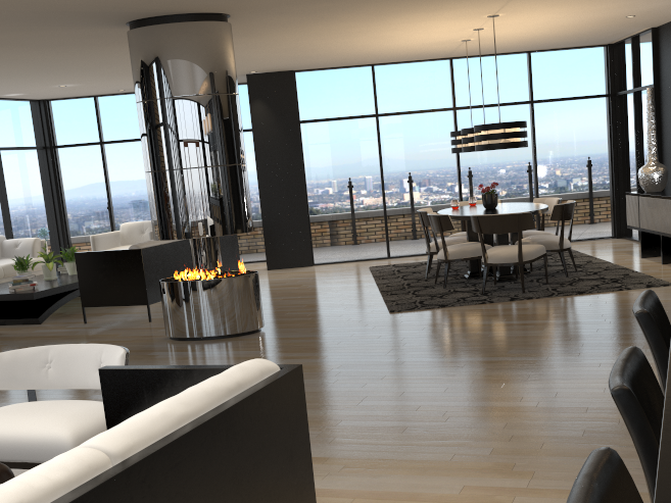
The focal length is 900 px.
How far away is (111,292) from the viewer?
367 inches

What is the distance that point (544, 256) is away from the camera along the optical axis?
906 cm

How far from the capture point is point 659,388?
1.97m

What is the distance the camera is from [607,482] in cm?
126

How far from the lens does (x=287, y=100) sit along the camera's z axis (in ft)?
41.7

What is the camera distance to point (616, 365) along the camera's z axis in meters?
1.87

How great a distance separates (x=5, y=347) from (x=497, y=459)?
584 centimetres

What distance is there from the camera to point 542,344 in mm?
6449

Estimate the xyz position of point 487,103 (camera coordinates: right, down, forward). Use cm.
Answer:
(216, -209, 1282)

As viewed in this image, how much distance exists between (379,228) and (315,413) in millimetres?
7930

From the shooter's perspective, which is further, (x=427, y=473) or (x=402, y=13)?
(x=402, y=13)

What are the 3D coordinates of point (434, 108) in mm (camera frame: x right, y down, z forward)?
(1404, -2010, 12830)

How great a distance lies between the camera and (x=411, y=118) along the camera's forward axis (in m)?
12.8

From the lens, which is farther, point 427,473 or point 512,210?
point 512,210

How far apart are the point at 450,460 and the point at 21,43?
618cm

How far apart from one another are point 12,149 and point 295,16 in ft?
21.9

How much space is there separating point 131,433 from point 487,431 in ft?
8.64

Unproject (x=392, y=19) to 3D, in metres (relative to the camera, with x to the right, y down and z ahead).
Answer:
(0.56, -2.23, 8.85)

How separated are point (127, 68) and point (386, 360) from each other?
20.2ft

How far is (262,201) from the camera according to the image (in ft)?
42.1

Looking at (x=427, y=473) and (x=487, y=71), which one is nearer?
(x=427, y=473)

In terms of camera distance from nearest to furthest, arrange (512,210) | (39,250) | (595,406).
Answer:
(595,406)
(512,210)
(39,250)

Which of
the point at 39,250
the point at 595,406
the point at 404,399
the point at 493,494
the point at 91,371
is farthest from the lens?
the point at 39,250
